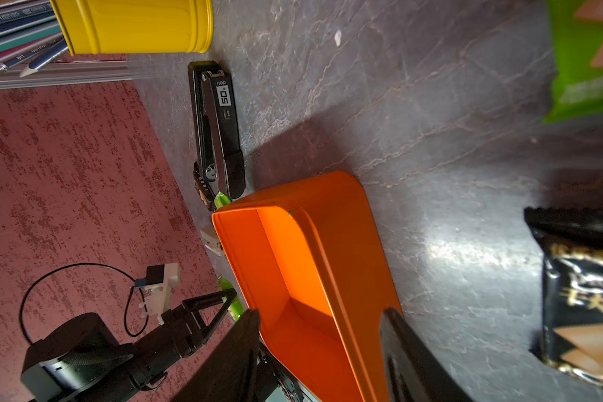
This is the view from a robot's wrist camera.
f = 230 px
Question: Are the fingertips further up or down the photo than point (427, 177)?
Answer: In the photo, the fingertips appear further down.

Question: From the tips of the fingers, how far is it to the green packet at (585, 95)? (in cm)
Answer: Around 11.7cm to the green packet at (585, 95).

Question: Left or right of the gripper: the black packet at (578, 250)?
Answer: The answer is right.

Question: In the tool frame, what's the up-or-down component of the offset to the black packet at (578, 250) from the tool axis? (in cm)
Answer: You need 3.3cm up.

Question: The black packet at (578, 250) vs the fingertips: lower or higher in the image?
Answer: The black packet at (578, 250) is higher in the image.

